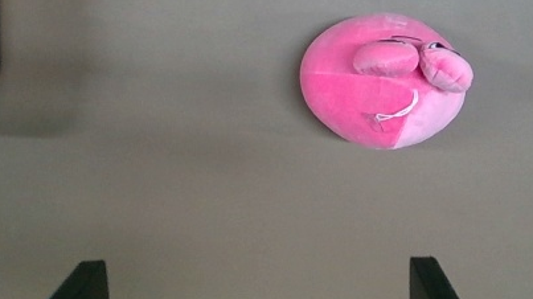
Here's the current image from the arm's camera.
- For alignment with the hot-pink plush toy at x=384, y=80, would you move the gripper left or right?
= right
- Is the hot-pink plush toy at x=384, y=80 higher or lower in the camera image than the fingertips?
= higher
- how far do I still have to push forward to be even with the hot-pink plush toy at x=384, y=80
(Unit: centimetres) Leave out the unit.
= 34.8
